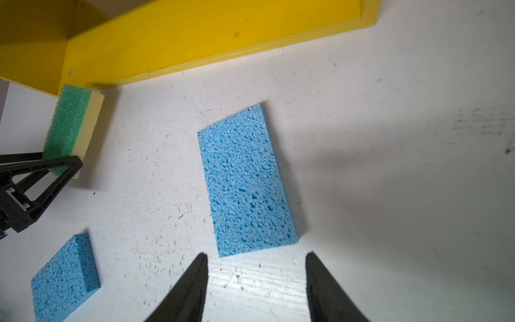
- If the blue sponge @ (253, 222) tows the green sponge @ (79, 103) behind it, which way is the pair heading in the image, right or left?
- right
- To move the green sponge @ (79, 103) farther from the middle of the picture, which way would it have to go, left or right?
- left
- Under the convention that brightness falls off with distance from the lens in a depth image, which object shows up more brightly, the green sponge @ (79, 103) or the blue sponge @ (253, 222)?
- the blue sponge
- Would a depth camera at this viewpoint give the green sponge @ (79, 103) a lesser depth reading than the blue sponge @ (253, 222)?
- no
